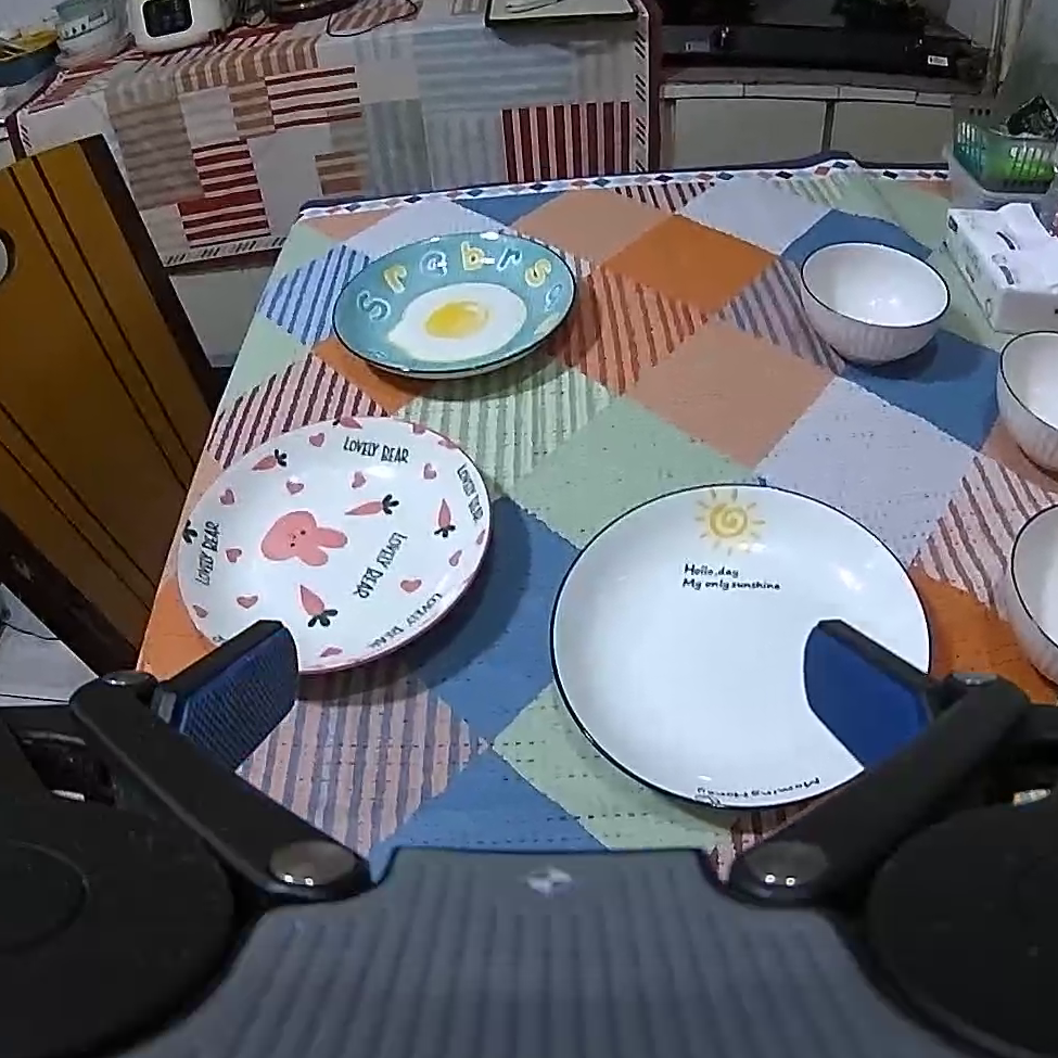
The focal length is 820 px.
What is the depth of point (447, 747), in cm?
39.8
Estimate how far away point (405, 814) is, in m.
0.37
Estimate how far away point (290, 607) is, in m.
0.46
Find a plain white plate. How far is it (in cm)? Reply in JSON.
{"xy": [687, 613], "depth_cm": 44.3}
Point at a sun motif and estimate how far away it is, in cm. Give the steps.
Location: (729, 525)
Endpoints: (698, 518), (763, 522)
Size in pixels = sqrt((763 - 698)^2 + (522 - 518)^2) = 65 px
Physical size: about 4.0 cm
Depth = focal length * physical size / size in pixels = 820 * 4.0 / 65 = 50.5 cm
